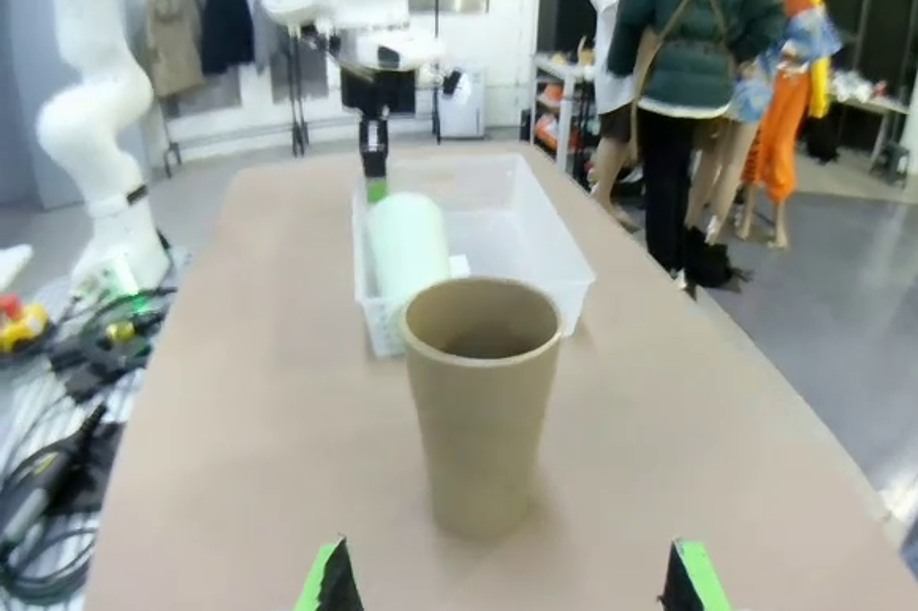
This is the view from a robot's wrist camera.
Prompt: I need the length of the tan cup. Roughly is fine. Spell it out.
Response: Seventeen centimetres

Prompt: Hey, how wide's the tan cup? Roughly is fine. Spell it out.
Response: Seven centimetres

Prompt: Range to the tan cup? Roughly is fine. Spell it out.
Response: Thirty-five centimetres

